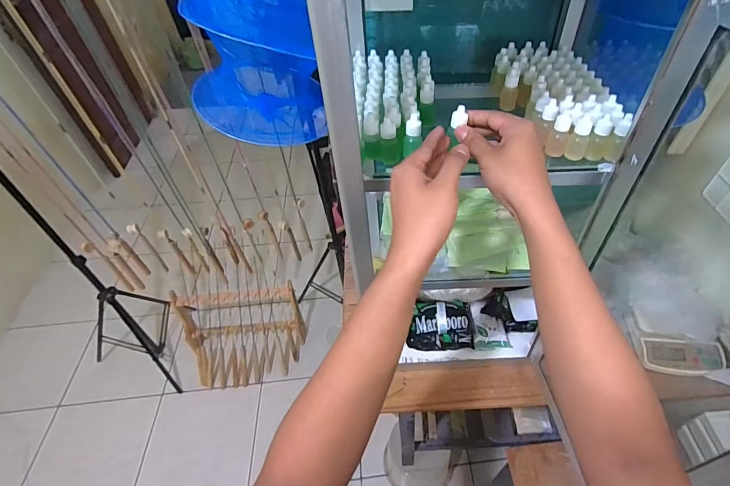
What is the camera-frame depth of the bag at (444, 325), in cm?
75.3
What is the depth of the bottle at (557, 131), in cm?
47.0
